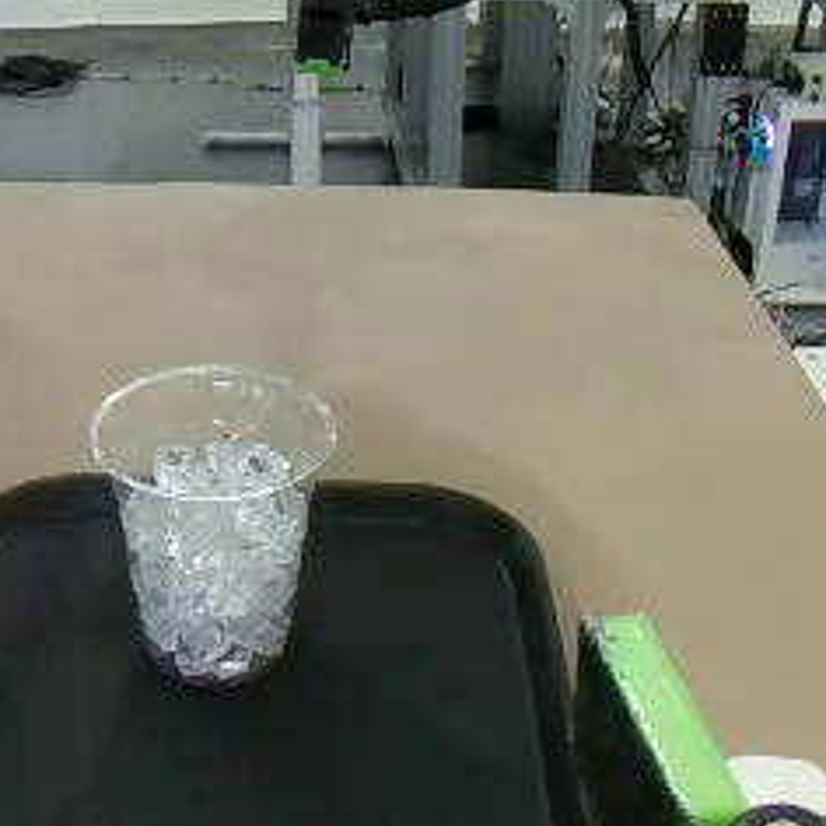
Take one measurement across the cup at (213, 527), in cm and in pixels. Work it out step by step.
Actual span ≈ 12.8 cm
Edge pixels: (213, 365), (213, 684)
Span in the image = 684 - 365 = 319 px
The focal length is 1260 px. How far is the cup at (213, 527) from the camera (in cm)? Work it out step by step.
Distance = focal length × actual span / span in the image = 1260 × 12.8 / 319 = 50.6 cm
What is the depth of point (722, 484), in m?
0.620
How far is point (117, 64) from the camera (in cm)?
406.0
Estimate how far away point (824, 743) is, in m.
0.459
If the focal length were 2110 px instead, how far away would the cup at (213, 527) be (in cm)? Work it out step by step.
Distance = focal length × actual span / span in the image = 2110 × 12.8 / 319 = 84.7 cm
